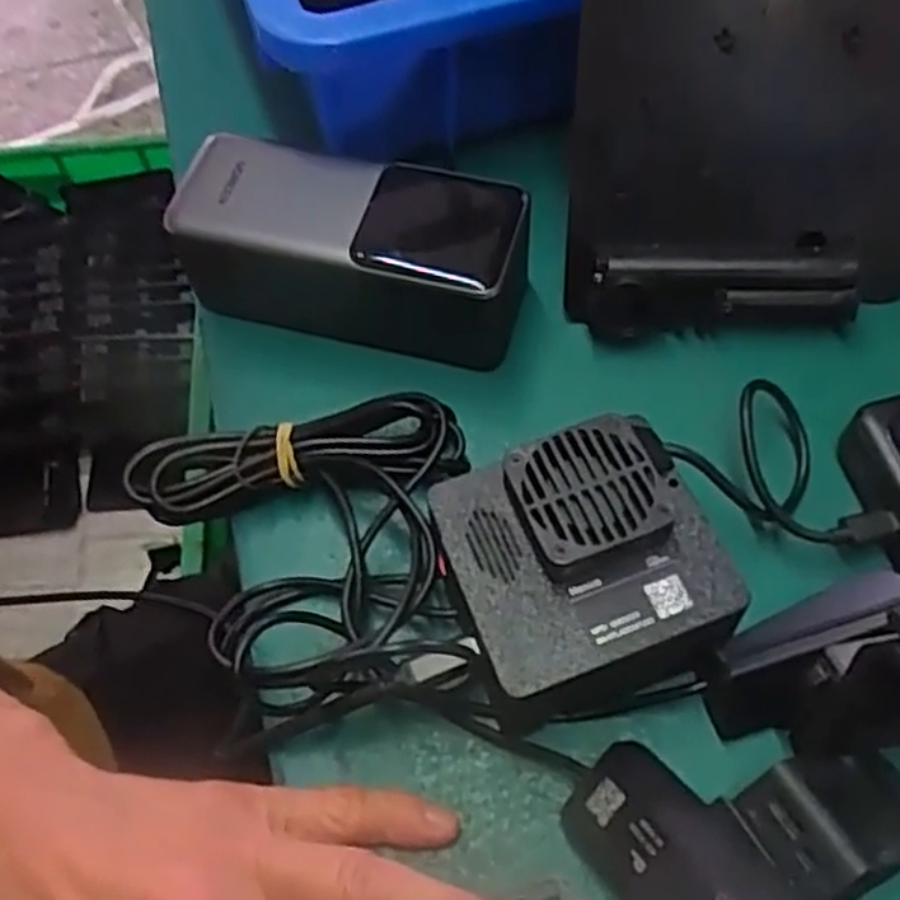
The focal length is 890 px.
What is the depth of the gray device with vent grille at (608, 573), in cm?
27.3
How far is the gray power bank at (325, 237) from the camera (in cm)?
34.3
